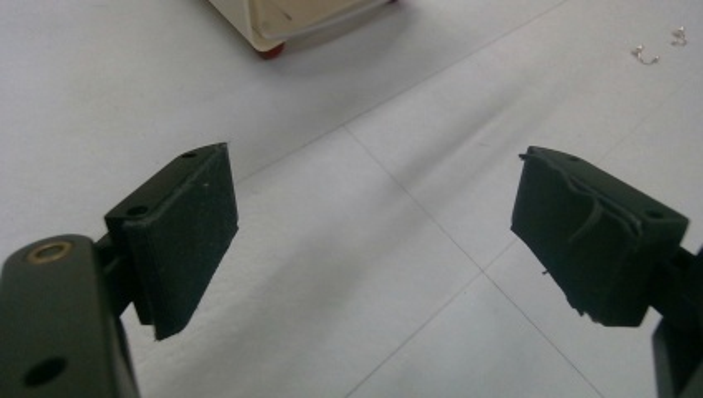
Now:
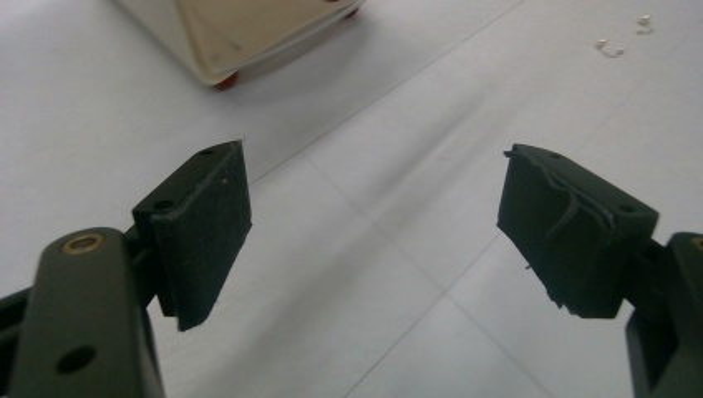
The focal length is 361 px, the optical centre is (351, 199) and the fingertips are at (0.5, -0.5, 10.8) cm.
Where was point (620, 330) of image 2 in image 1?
[647, 338]
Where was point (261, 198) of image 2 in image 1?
[304, 166]
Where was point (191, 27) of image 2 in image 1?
out of view
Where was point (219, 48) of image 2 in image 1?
[272, 15]
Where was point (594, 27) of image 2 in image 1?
[631, 34]
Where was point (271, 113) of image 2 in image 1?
[315, 86]
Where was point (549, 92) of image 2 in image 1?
[586, 91]
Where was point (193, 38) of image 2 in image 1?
[251, 1]
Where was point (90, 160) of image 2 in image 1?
[134, 114]
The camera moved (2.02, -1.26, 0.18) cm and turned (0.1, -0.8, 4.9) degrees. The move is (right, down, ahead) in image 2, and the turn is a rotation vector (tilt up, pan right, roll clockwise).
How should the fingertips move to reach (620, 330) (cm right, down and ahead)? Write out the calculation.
In image 1: (647, 338)
Lens distortion: small
Corrected for the turn = (647, 338) rotated by (-0.1, 0.8, -4.9) degrees = (667, 314)
Parallax in x = 667 - 620 = 47 px
Pixels from centre = 667 - 351 = 316 px
Depth = (focal length * move right - pixels from centre * move ahead) / parallax = (361 * 2.02 - 316 * 0.18) / 47 = (729.22 - 56.88) / 47 = 672.34 / 47 = 14.3 cm
Right of the camera: about 10.8 cm
Down from the camera: about 5.3 cm
Offset = (right, down, depth) - fingertips = (10.8, 5.3, 14.3) - (0.5, -0.5, 10.8) = (10.3, 5.8, 3.5) cm
If I closed now, would that point be between the fingertips? no
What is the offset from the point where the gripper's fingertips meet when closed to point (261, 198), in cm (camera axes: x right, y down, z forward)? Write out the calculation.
In image 1: (304, 166)
Lens distortion: small
Corrected for the turn = (304, 166) rotated by (-0.1, 0.8, -4.9) degrees = (307, 171)
Parallax in x = 307 - 261 = 46 px
Pixels from centre = 307 - 351 = -44 px
Depth = (focal length * move right - pixels from centre * move ahead) / parallax = (361 * 2.02 - (-44) * 0.18) / 46 = (729.22 - (-7.92)) / 46 = 737.14 / 46 = 16.0 cm
Right of the camera = (x - centre x) * depth / focal length = (261 - 351) * 16.0 / 361 = -4.0 cm
Down from the camera = (y - centre y) * depth / focal length = (198 - 199) * 16.0 / 361 = 0.0 cm
Offset = (right, down, depth) - fingertips = (-4.0, 0.0, 16.0) - (0.5, -0.5, 10.8) = (-4.5, 0.5, 5.2) cm
If I closed now, would that point be between the fingertips? no
